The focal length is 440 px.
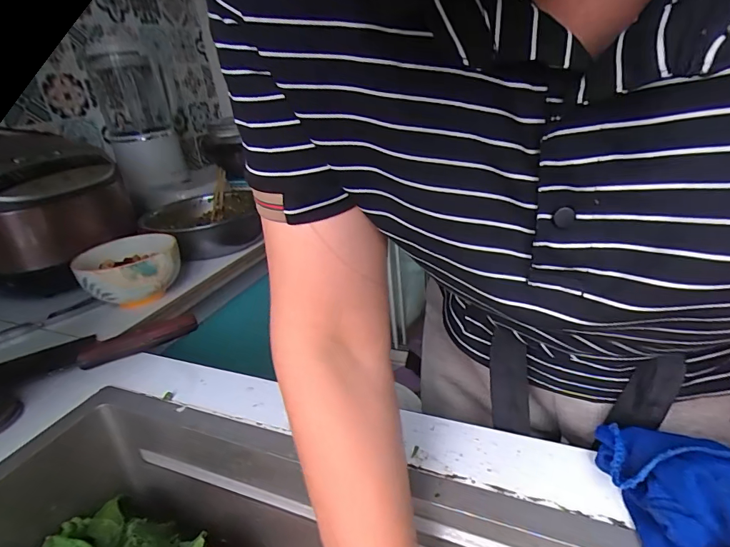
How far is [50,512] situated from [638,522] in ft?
1.60

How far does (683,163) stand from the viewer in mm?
163

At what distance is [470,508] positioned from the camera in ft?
1.00

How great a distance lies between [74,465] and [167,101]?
89.3cm

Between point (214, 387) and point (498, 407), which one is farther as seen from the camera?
point (214, 387)

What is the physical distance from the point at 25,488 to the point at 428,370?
0.40m

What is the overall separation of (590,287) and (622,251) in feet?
0.07

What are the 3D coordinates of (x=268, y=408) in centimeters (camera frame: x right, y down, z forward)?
(-9.3, 13.1, 42.2)

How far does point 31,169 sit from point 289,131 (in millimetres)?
639

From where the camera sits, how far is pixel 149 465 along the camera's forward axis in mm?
463

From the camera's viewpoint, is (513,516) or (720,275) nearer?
(720,275)

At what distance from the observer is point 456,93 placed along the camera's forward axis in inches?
7.61

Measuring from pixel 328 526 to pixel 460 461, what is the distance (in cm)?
12.7

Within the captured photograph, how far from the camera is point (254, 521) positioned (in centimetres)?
43.5

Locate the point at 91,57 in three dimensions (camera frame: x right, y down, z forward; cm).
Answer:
(-59.5, -47.0, 94.6)

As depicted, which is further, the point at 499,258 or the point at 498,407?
the point at 498,407

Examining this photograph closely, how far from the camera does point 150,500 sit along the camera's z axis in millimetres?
477

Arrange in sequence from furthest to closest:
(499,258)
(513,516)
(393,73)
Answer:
(513,516), (499,258), (393,73)

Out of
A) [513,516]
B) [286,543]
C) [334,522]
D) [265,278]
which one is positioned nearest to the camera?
[334,522]

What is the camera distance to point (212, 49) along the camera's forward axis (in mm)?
1360

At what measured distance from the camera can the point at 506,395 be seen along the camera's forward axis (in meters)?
0.36

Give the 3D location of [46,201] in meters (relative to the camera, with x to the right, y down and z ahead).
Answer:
(-0.458, -0.104, 0.625)

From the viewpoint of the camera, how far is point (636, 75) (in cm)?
14.1
